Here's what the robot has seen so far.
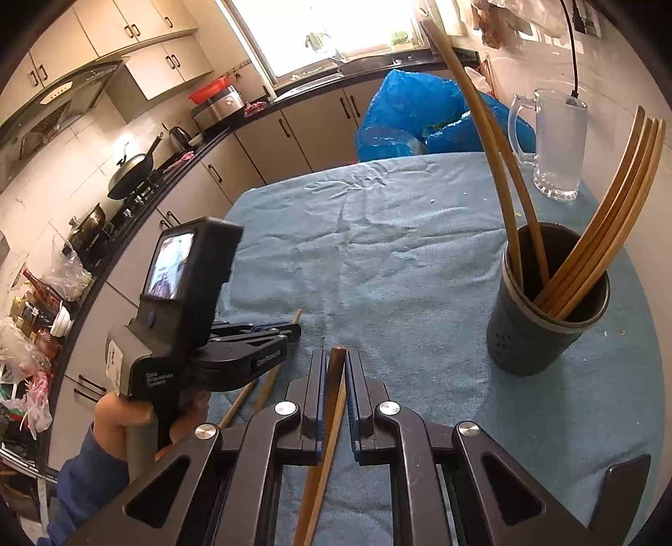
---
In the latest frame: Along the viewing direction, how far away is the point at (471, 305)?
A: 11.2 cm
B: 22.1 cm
B

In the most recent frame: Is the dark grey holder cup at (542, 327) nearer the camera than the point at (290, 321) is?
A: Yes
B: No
A

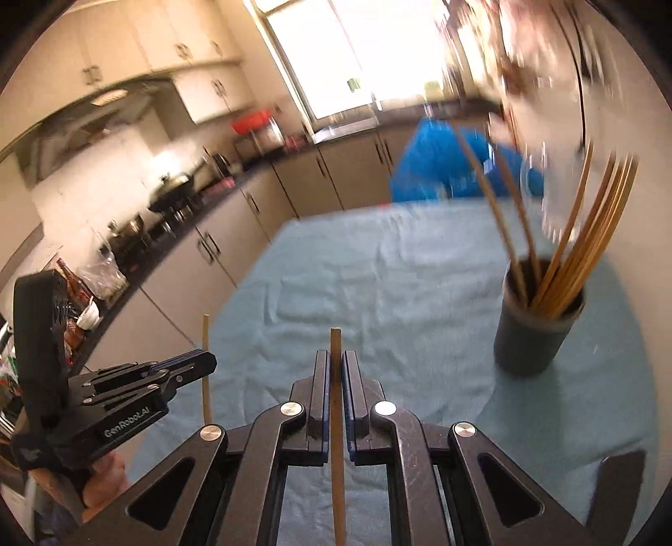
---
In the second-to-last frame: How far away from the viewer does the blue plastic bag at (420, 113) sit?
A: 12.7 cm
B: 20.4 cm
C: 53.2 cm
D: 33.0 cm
C

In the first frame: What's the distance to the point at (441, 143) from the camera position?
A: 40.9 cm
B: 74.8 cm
A

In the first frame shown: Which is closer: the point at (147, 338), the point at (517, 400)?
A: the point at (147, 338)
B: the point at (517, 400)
A

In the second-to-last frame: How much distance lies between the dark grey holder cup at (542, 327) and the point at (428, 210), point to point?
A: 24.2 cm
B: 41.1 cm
A

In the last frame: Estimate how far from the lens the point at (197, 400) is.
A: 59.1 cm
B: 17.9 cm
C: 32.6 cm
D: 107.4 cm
C

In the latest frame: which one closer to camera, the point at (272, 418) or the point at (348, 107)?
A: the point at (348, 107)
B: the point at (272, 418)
B

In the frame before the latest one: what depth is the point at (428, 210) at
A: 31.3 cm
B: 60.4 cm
A

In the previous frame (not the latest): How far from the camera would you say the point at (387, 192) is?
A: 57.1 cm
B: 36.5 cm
B

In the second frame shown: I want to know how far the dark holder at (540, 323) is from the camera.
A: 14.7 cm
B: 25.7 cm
A

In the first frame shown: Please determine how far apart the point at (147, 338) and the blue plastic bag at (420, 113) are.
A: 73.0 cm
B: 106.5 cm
A

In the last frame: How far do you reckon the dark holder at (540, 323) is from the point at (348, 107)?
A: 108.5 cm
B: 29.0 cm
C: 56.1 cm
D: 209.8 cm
D

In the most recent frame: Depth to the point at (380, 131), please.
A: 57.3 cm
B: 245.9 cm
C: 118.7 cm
C

